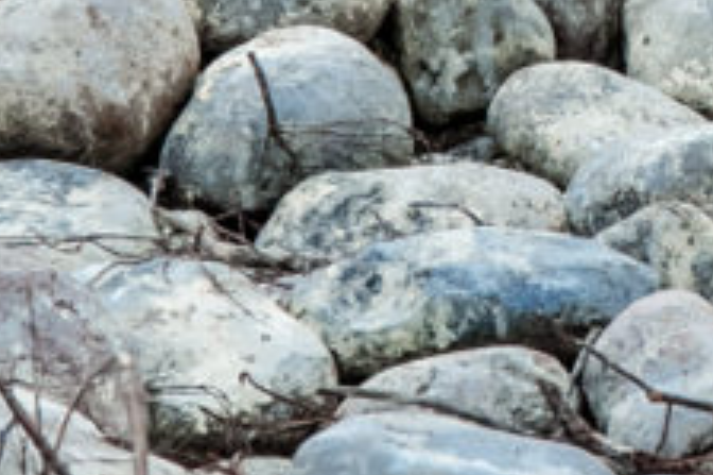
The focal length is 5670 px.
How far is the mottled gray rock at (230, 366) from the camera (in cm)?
431.6
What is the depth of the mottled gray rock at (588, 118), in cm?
530.9
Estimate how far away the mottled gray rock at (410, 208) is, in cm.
488.7
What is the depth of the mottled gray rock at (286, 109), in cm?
516.0
